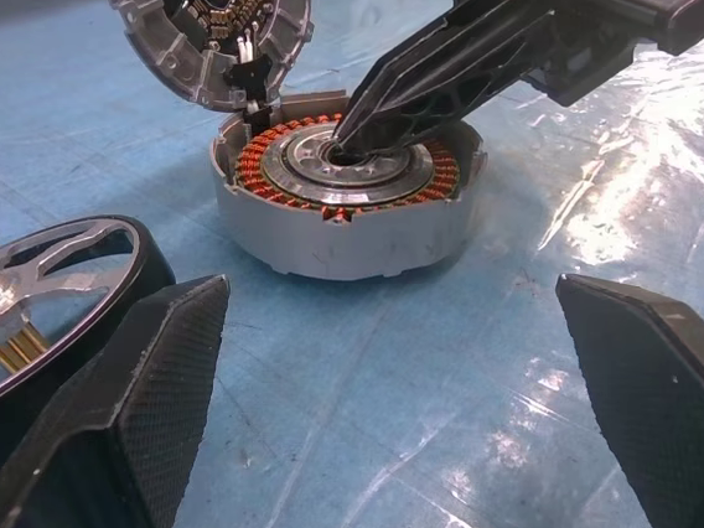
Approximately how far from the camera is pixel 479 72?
0.15m

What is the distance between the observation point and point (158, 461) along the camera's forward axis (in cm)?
6.8

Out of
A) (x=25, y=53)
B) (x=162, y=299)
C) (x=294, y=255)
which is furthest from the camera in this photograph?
(x=25, y=53)

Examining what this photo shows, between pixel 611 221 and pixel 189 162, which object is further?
pixel 189 162

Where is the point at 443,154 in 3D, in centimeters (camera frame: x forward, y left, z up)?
(18.0, -3.3, 4.0)

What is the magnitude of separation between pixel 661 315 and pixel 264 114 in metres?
0.15

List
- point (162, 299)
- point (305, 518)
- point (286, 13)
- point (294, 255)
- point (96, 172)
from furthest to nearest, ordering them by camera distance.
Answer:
1. point (96, 172)
2. point (286, 13)
3. point (294, 255)
4. point (305, 518)
5. point (162, 299)

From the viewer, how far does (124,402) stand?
0.196 feet

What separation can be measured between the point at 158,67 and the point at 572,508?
16.2cm

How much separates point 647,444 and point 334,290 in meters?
0.10

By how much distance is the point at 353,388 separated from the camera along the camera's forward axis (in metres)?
0.13

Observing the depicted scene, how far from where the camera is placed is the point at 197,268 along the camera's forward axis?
16.6cm

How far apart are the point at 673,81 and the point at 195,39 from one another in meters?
0.29

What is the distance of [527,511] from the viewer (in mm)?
107

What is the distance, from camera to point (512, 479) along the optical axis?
0.11m

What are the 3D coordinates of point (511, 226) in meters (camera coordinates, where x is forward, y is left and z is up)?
(0.189, -0.061, 0.015)

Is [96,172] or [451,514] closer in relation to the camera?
[451,514]

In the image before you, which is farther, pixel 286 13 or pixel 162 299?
pixel 286 13

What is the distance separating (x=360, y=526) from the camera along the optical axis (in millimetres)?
104

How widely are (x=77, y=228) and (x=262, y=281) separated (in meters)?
0.06

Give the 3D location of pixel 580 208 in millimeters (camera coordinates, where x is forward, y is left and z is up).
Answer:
(200, -93, 22)

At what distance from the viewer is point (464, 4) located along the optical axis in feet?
0.50
